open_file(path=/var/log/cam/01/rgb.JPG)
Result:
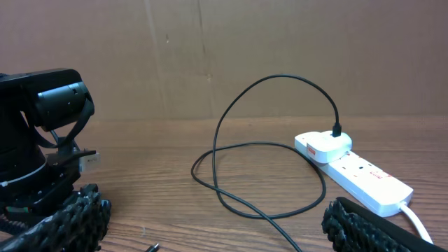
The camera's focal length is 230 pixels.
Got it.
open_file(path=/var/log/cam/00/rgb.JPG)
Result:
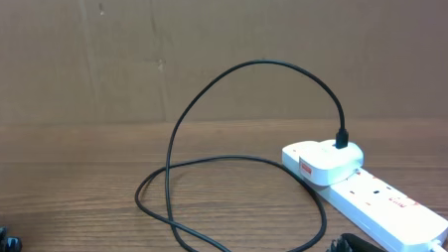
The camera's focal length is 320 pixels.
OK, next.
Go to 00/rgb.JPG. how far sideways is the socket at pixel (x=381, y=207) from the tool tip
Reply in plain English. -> Probably 0.206 m right.
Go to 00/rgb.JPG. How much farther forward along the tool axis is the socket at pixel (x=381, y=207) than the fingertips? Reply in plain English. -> Close to 0.195 m.
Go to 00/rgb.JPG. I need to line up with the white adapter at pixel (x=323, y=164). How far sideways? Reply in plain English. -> About 0.164 m right.
